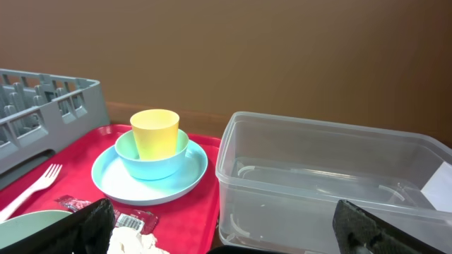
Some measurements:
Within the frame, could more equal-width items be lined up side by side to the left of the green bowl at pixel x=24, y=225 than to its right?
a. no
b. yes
a
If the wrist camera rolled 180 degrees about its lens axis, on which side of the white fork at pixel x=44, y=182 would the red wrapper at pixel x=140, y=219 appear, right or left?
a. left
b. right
a
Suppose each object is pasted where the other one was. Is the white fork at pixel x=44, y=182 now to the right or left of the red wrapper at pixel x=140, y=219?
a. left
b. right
b
